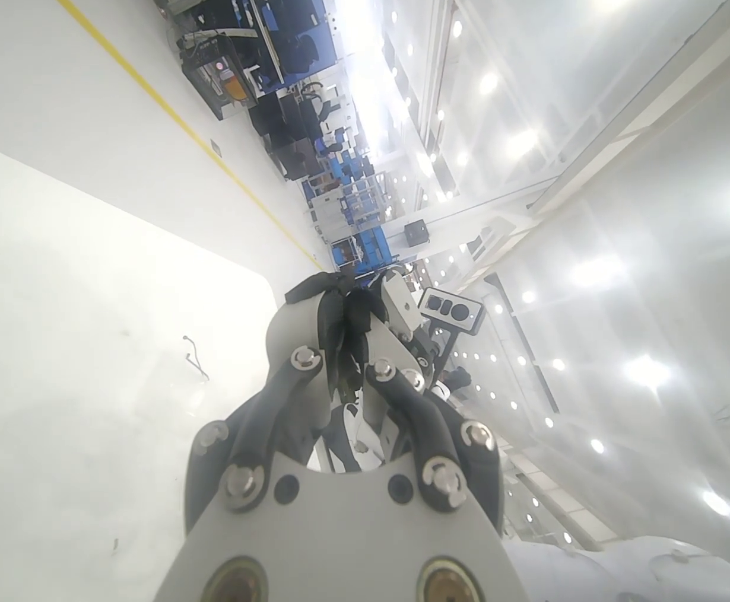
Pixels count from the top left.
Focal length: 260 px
Tell me the distance from the viewpoint to the point at (565, 209).
[1] 1362cm
[2] 703cm
2
the point at (294, 32) or the point at (41, 50) nearer to camera
[1] the point at (294, 32)
[2] the point at (41, 50)
2
Taking depth into account, what's the distance between the point at (520, 79) and the point at (641, 132)?
[1] 177cm
[2] 317cm
[3] 568cm
2
Find the depth of the point at (437, 172).
[1] 1432cm
[2] 868cm
2
How far would I have to move to get from the point at (437, 172) to the point at (294, 32) in a straight line?
[1] 3194cm
[2] 6760cm
[3] 1509cm
[4] 713cm
4
